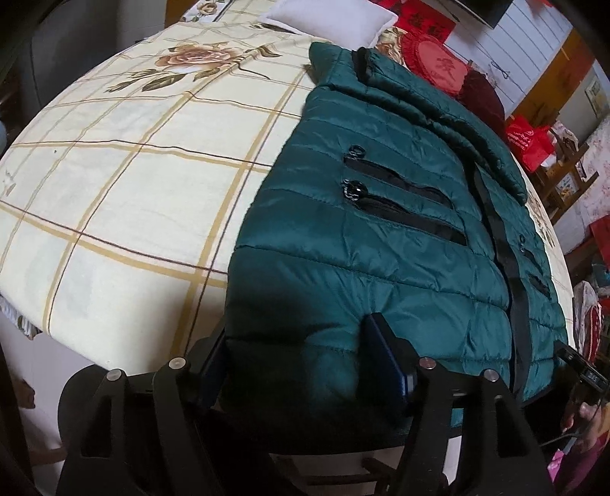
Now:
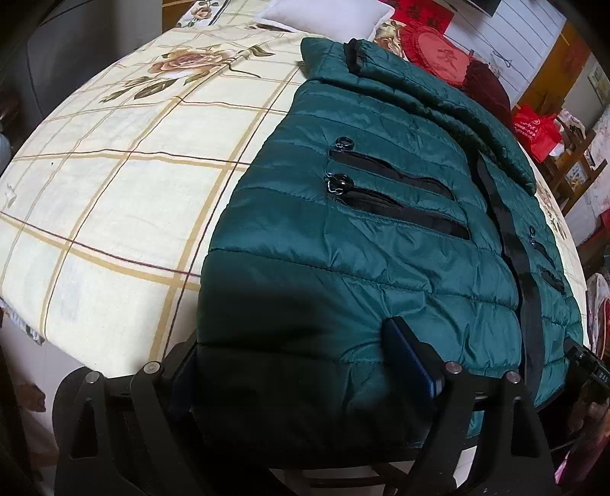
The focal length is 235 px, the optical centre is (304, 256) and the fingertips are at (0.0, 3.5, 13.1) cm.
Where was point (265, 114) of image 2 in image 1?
[277, 116]
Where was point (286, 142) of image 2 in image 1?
[305, 147]
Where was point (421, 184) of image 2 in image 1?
[424, 193]
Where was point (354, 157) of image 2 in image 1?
[366, 165]
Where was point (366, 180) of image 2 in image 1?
[377, 187]
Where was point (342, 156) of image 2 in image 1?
[355, 163]
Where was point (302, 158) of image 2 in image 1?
[321, 164]
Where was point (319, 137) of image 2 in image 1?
[334, 145]
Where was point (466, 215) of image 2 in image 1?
[463, 223]
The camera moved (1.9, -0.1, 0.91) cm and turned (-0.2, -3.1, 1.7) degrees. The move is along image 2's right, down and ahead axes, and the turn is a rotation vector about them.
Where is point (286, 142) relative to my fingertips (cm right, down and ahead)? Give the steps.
Match in image 1: (305, 147)
Lens distortion: too large to triangulate
Estimated depth ≈ 15.0 cm
Right of the camera ≈ -1.3 cm
Down from the camera ≈ -8.0 cm
From the fingertips = (right, down, depth) - fingertips = (-1.3, -8.0, 15.0) - (0.0, 3.5, 13.1) = (-1.3, -11.5, 1.9) cm
Would the fingertips close on that exact spot? no
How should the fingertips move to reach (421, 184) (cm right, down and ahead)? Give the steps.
Match in image 1: (424, 193)
Lens distortion: too large to triangulate
Estimated depth ≈ 16.3 cm
Right of the camera ≈ 9.2 cm
Down from the camera ≈ -5.7 cm
From the fingertips = (right, down, depth) - fingertips = (9.2, -5.7, 16.3) - (0.0, 3.5, 13.1) = (9.2, -9.2, 3.2) cm
Would the fingertips close on that exact spot? no
